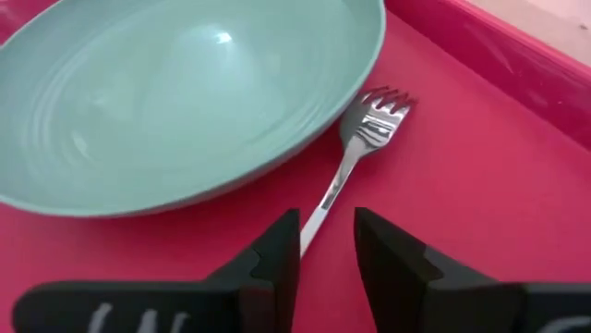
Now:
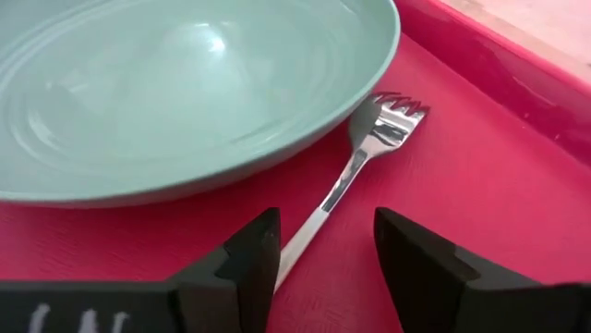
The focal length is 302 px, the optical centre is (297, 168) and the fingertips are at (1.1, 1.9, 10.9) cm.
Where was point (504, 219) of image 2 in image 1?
[492, 212]
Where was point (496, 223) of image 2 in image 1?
[485, 216]
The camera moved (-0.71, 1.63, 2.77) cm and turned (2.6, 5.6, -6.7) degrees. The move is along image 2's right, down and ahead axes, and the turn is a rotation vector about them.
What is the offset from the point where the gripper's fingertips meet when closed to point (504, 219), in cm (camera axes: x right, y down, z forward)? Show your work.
In image 1: (492, 212)
Lens distortion: small
Without the rotation = (492, 212) rotated by (-2.6, -5.6, 6.7) degrees = (447, 243)
Parallax in x = 447 − 504 = -57 px
Pixels from centre = 447 − 297 = 150 px
Depth = (focal length × move right − pixels from centre × move ahead) ÷ parallax = (302 × (-0.71) − 150 × 2.77) ÷ (-57) = (-214.42 − 415.5) ÷ (-57) = -629.92 ÷ (-57) = 11.1 cm
Right of the camera = (x − centre x) × depth ÷ focal length = (504 − 297) × 11.1 ÷ 302 = 7.6 cm
Down from the camera = (y − centre y) × depth ÷ focal length = (219 − 168) × 11.1 ÷ 302 = 1.9 cm
From the fingertips = (right, down, depth) − fingertips = (7.6, 1.9, 11.1) − (1.1, 1.9, 10.9) = (6.5, 0.0, 0.2) cm
Between the fingers? no
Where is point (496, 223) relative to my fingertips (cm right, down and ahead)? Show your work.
In image 1: (485, 216)
Lens distortion: small
Without the rotation = (485, 216) rotated by (-2.6, -5.6, 6.7) degrees = (441, 246)
Parallax in x = 441 − 496 = -55 px
Pixels from centre = 441 − 297 = 144 px
Depth = (focal length × move right − pixels from centre × move ahead) ÷ parallax = (302 × (-0.71) − 144 × 2.77) ÷ (-55) = (-214.42 − 398.88) ÷ (-55) = -613.3 ÷ (-55) = 11.2 cm
Right of the camera = (x − centre x) × depth ÷ focal length = (496 − 297) × 11.2 ÷ 302 = 7.4 cm
Down from the camera = (y − centre y) × depth ÷ focal length = (223 − 168) × 11.2 ÷ 302 = 2.0 cm
From the fingertips = (right, down, depth) − fingertips = (7.4, 2.0, 11.2) − (1.1, 1.9, 10.9) = (6.3, 0.1, 0.3) cm
Between the fingers? no
